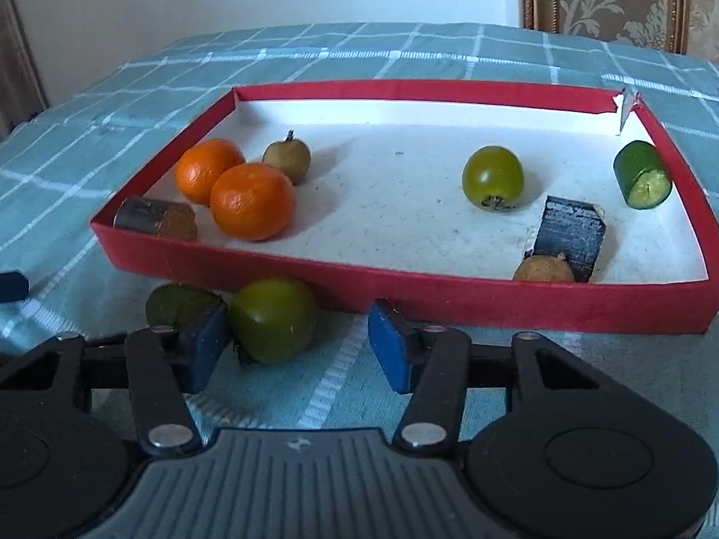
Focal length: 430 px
Edge to edge, the lime @ 274,314 spans 33mm.
From where the picture was taken, the red tray is about 127mm away.
The distance of the lime @ 274,314 from the red box @ 425,296 is about 57mm.
